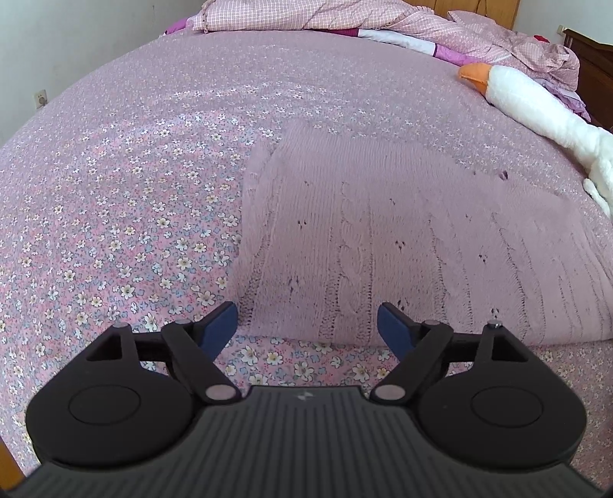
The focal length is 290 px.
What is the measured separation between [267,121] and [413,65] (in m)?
0.539

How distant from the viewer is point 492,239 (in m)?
0.234

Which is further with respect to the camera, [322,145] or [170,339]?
[322,145]

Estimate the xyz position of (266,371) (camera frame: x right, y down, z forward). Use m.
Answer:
(-0.024, 0.077, 0.157)

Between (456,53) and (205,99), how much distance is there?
941 millimetres

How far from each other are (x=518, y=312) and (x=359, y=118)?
29.9 centimetres

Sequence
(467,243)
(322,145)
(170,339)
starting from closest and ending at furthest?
(170,339) < (467,243) < (322,145)

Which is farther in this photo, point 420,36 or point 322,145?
point 420,36

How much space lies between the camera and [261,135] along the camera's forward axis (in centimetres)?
30.4

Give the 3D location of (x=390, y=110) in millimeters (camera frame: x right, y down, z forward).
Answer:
(124, -196, 386)

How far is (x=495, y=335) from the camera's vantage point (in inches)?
3.16

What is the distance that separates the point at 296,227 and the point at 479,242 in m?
0.168

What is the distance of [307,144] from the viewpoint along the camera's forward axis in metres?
0.293

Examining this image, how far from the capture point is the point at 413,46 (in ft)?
2.554

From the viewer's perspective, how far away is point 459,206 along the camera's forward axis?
0.259 m

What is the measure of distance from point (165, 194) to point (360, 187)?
17.8 cm

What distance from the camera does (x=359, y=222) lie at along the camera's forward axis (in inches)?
9.04

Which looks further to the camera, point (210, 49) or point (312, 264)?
point (210, 49)

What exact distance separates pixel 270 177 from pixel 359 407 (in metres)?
0.219

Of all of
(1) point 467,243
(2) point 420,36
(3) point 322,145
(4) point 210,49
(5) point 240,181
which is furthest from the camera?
(2) point 420,36

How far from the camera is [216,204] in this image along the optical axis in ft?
0.764

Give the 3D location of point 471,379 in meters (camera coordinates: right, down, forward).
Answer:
(0.042, 0.035, 0.058)

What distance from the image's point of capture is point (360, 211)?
0.781 ft
